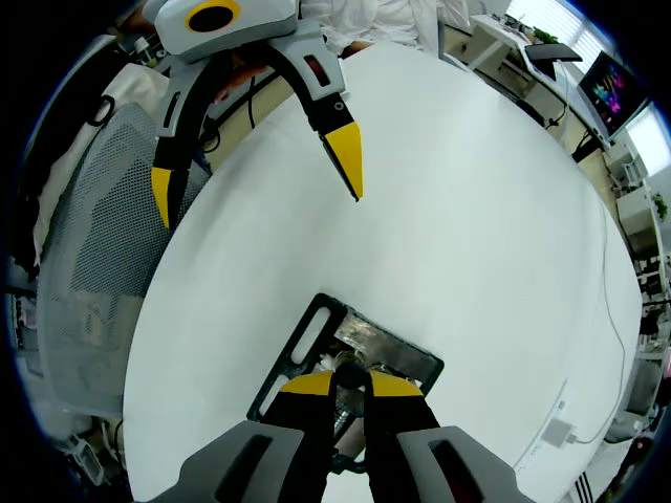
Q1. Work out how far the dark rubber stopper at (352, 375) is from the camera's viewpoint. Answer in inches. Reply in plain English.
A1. The dark rubber stopper at (352, 375) appears at a camera distance of 4.6in.

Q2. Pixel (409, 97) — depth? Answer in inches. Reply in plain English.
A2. From the lens, pixel (409, 97) is about 9.5in away.

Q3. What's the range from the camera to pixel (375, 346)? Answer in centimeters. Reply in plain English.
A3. The range from the camera to pixel (375, 346) is 14.5cm.

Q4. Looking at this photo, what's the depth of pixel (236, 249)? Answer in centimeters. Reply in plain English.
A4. Seen from the camera, pixel (236, 249) lies at a depth of 19.8cm.

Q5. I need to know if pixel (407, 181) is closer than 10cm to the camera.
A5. no

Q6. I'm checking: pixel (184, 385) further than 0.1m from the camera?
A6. yes

